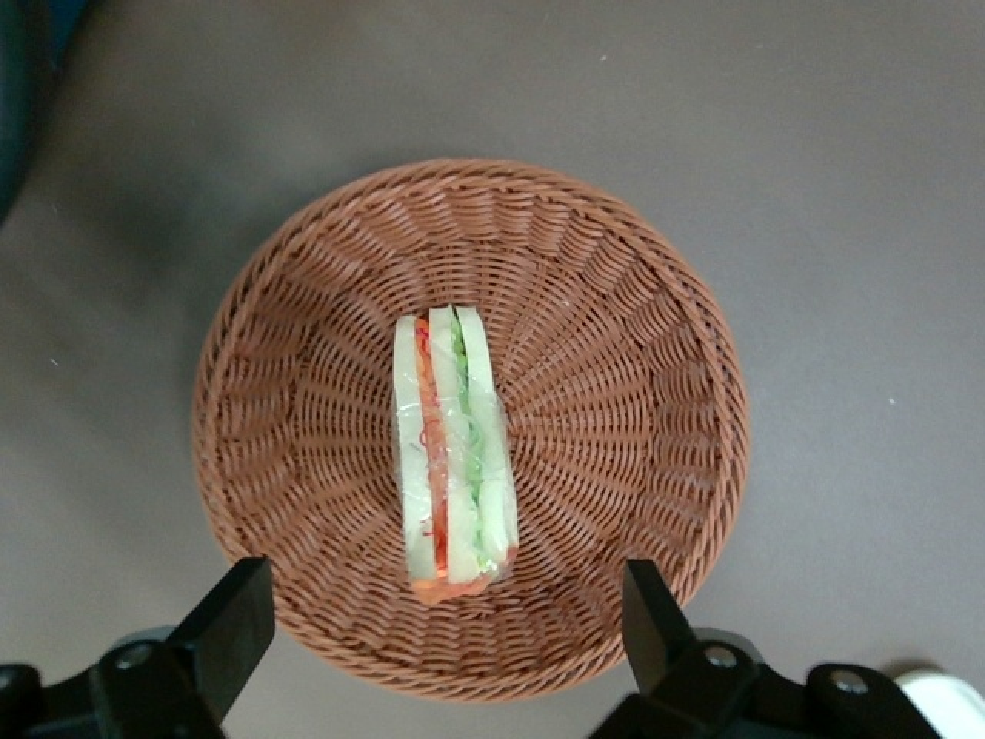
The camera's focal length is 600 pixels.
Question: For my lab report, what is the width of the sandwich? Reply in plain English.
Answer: 51 mm, roughly.

